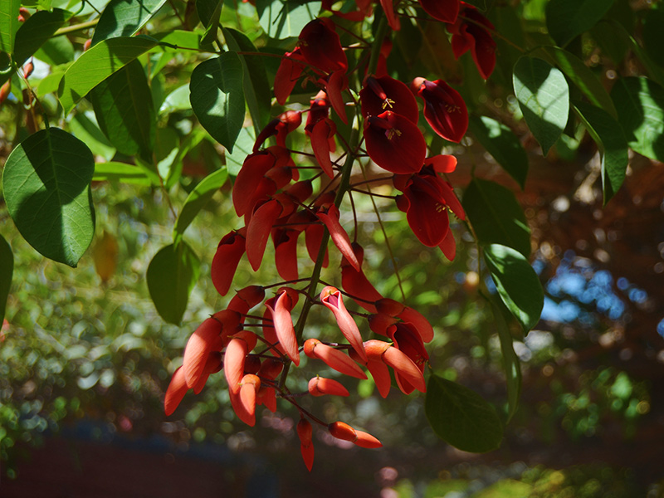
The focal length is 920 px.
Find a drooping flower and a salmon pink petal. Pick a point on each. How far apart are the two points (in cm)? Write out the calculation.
Drooping flower: at (442, 108), depth ≈ 56.8 cm
Salmon pink petal: at (344, 319), depth ≈ 47.5 cm
Gap across the image ≈ 13.7 cm
Depth gap = 56.8 - 47.5 = 9.3 cm
Distance = √(gap across the image² + depth gap²) = √(13.7² + 9.3²) = 16.6 cm
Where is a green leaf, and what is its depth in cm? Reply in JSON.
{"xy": [507, 358], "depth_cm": 61.7}
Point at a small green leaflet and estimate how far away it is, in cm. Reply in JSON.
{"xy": [606, 145], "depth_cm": 58.4}
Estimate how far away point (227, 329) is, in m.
0.51
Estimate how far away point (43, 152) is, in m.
0.53
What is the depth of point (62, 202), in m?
0.51
